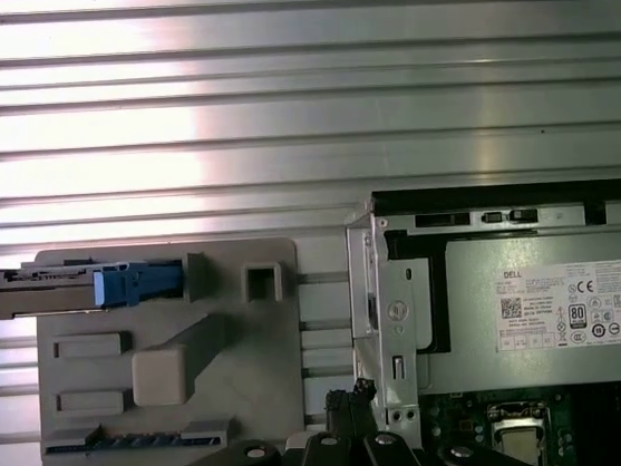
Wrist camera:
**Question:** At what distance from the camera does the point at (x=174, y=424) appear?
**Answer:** Estimated at 36.3cm.

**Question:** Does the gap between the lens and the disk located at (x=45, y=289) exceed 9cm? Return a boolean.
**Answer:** True

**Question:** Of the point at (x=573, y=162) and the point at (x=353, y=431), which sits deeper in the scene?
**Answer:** I'd go with the point at (x=573, y=162).

